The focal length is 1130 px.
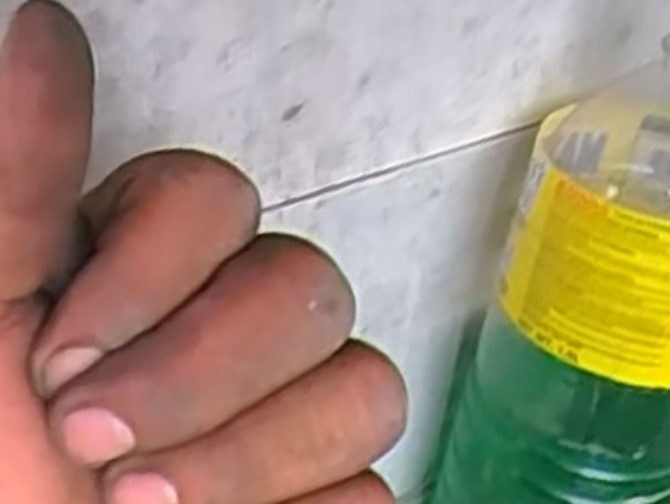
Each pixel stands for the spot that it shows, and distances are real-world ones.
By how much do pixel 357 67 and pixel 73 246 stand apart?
172 millimetres

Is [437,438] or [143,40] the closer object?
[143,40]

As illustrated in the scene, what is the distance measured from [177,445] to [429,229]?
0.244 metres

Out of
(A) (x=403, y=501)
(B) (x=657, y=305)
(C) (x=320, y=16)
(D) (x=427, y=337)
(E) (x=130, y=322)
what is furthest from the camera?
(A) (x=403, y=501)

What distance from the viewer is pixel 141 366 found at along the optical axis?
0.628ft

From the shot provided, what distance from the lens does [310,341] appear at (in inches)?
7.72

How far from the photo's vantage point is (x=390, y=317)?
43.8 centimetres

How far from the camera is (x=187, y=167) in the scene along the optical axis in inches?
7.98

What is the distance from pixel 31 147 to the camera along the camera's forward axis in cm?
18.8

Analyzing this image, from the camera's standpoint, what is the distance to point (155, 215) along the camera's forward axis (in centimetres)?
19.6

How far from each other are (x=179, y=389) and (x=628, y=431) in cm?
26.1

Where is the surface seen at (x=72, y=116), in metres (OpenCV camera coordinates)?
(-0.045, -0.023, 0.191)

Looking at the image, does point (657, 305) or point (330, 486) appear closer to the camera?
point (330, 486)

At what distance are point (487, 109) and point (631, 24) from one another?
0.247ft

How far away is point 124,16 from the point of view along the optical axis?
0.292 metres

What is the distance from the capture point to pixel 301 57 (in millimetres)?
334

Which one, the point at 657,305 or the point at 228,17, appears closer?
the point at 228,17

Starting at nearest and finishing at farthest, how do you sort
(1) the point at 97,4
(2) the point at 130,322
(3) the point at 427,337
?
(2) the point at 130,322 < (1) the point at 97,4 < (3) the point at 427,337

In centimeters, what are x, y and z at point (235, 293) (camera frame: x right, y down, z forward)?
(-1.7, 0.7, 19.4)

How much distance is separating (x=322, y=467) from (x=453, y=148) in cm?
22.1

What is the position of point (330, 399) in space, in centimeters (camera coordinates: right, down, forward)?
(-0.1, 2.6, 19.9)

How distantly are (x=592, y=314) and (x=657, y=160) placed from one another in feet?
0.286

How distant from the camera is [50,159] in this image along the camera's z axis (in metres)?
0.191
